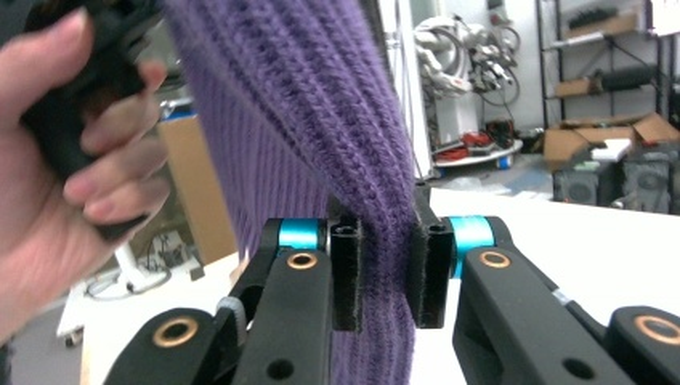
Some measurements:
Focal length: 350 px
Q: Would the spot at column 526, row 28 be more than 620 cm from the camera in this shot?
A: No.
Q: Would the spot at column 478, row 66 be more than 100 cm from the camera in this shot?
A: Yes.
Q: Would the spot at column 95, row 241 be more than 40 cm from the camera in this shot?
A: No.
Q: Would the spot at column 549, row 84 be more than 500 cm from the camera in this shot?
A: No.
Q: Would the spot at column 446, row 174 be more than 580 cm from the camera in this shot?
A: No.
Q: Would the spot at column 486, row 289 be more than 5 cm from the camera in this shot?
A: Yes.
